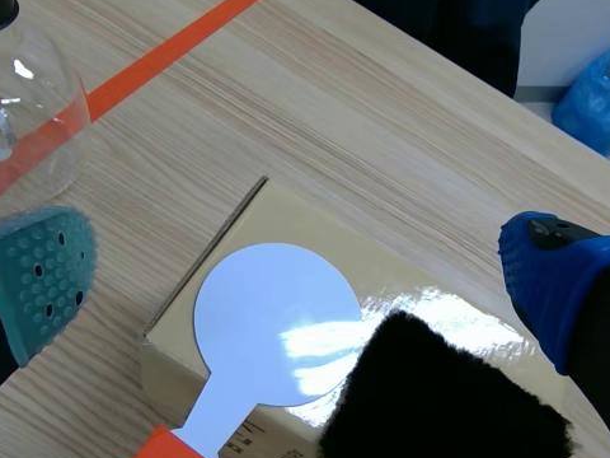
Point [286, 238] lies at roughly 23 cm from the camera.
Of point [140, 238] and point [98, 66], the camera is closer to point [140, 238].
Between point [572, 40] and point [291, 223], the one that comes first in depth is point [291, 223].
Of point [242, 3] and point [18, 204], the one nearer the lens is point [18, 204].
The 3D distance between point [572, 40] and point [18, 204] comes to 171 cm.
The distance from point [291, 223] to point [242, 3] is 32 cm.
